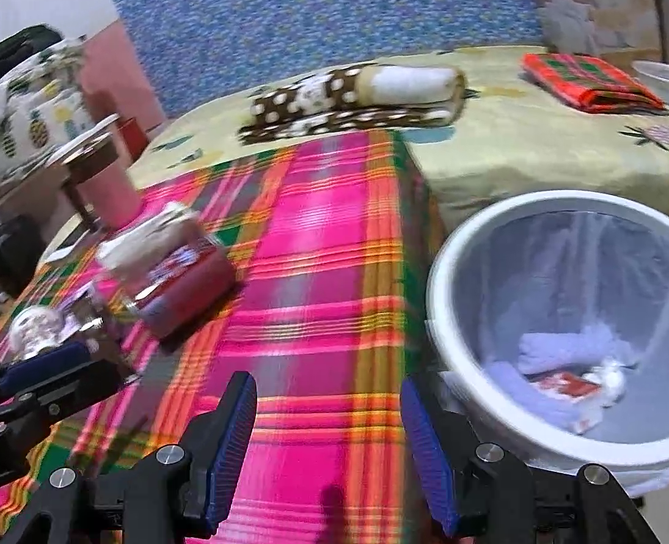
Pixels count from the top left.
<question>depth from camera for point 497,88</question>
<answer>0.777 meters</answer>
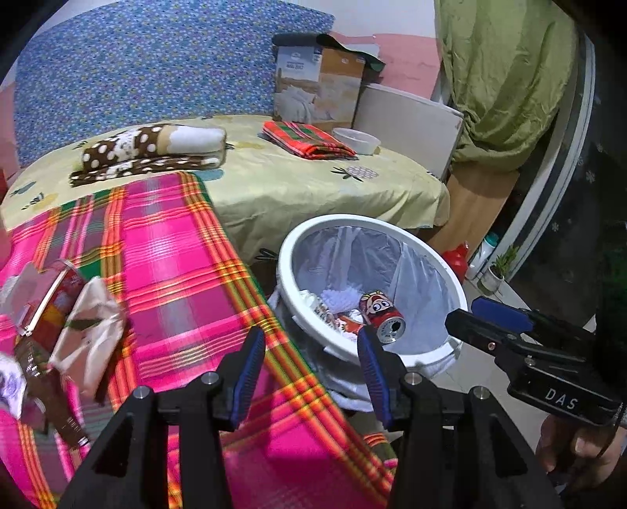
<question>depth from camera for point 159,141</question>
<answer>0.488 meters</answer>
